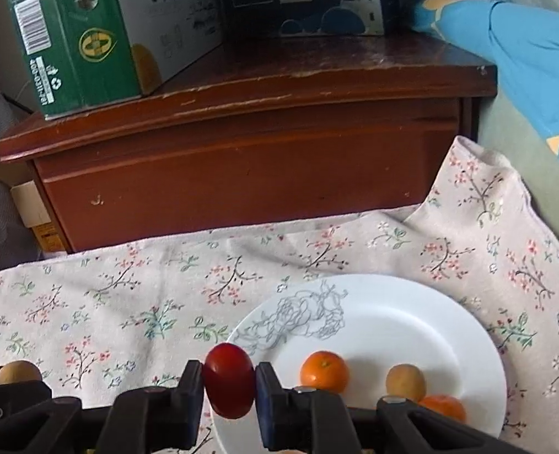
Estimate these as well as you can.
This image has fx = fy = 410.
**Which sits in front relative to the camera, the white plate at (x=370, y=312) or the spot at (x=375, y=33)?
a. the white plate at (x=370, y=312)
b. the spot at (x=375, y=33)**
a.

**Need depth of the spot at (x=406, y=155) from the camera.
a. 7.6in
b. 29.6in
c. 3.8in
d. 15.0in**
d.

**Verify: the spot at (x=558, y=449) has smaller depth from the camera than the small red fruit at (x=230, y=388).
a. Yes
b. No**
b.

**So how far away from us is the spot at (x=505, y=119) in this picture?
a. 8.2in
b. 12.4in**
b.

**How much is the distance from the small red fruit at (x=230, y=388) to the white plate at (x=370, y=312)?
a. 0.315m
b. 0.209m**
b.

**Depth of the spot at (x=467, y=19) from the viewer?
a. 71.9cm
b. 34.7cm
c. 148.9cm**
b.

